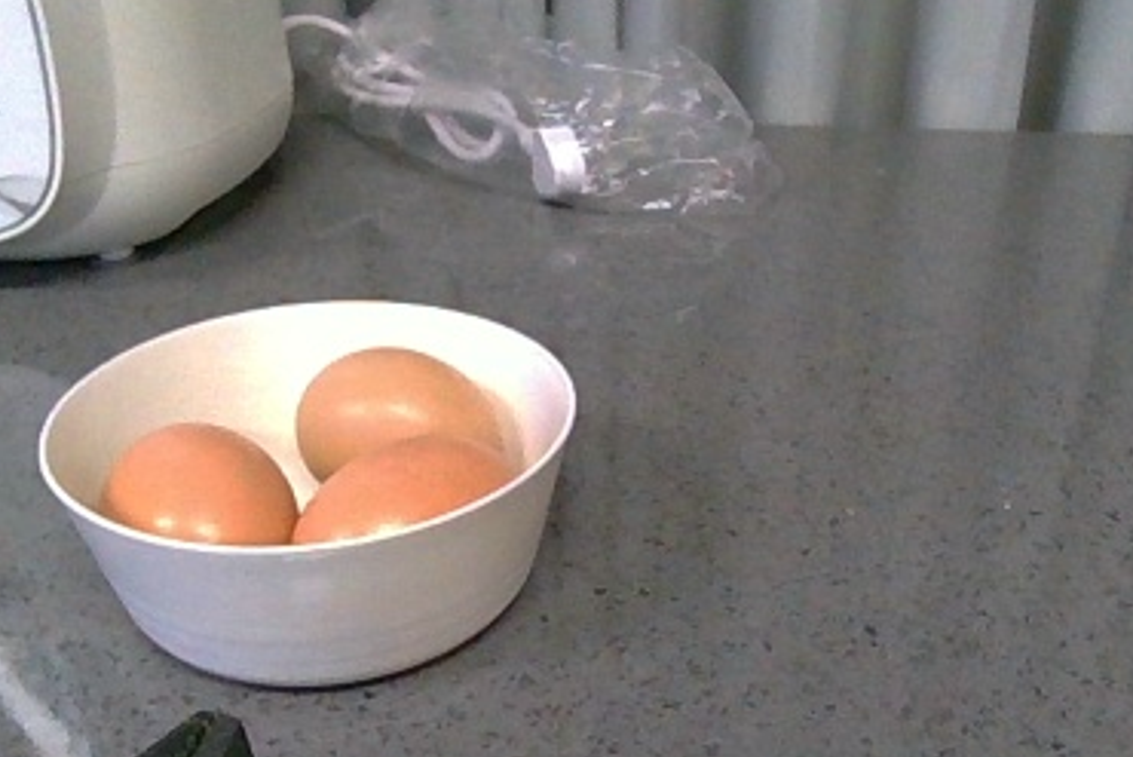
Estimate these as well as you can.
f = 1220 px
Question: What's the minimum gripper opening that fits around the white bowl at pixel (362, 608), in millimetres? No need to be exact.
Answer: 102

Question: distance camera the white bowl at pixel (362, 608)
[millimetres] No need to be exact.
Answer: 243

